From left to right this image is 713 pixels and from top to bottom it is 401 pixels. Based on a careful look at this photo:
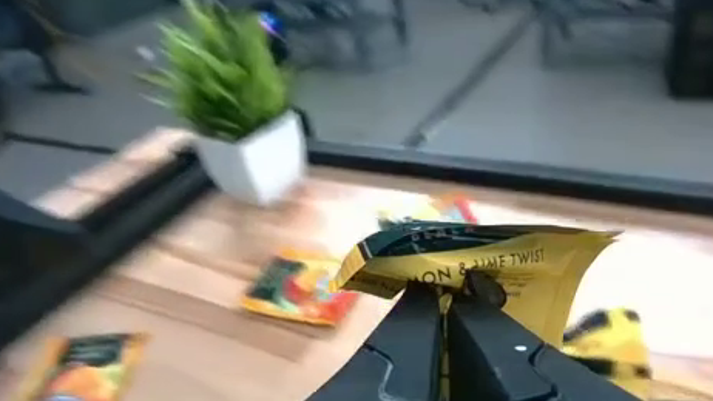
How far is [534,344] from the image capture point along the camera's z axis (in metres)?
0.072

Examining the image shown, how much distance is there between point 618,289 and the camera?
29.4 centimetres

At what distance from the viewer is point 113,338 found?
34.1cm

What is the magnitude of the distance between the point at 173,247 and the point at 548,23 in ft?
9.523

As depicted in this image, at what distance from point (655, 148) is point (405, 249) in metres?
2.212

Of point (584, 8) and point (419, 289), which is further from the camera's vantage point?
point (584, 8)

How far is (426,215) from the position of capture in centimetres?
38.2

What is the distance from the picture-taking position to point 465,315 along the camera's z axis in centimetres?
8.5

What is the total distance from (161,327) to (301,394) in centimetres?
12.3

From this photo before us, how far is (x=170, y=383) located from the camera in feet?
0.992

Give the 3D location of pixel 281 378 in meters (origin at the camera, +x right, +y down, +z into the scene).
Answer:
(-0.042, 0.102, 0.289)

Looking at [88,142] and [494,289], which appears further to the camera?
[88,142]

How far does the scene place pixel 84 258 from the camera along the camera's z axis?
40.6 cm

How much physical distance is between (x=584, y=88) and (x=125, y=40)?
3184 millimetres

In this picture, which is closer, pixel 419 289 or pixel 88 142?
pixel 419 289

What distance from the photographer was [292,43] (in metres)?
3.652

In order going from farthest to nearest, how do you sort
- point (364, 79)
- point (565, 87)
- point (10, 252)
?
point (364, 79) → point (565, 87) → point (10, 252)

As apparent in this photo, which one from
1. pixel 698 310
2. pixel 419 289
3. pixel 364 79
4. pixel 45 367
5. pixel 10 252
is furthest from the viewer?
pixel 364 79

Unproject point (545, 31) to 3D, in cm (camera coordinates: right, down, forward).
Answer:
(110.1, -98.2, 287.3)

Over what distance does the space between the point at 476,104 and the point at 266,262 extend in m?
2.412

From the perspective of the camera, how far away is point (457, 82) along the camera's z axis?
291.6 cm

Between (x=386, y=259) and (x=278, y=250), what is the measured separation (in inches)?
11.76

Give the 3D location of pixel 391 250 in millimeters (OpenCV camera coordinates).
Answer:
(7, 11, 105)
